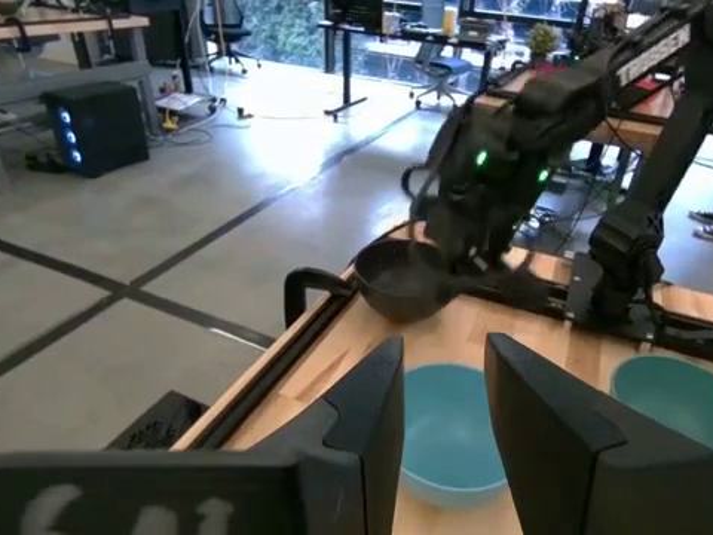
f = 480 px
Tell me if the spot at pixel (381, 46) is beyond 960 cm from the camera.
No.
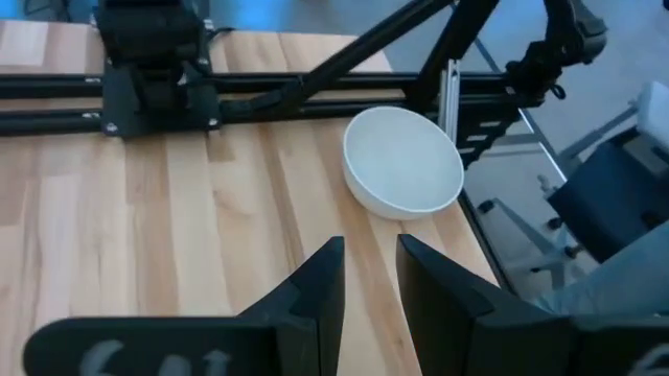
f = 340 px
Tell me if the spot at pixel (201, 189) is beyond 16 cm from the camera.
Yes.
